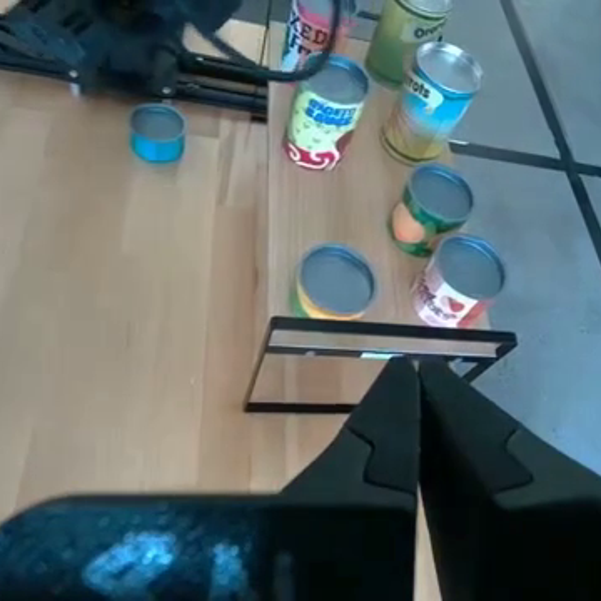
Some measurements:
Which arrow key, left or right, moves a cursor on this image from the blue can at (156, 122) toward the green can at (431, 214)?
Right.
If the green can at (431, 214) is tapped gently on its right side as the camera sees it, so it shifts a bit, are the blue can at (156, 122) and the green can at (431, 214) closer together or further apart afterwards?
Closer together.
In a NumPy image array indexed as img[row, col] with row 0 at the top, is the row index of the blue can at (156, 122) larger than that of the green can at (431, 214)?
No.
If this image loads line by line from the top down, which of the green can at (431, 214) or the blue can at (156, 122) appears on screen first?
The blue can.
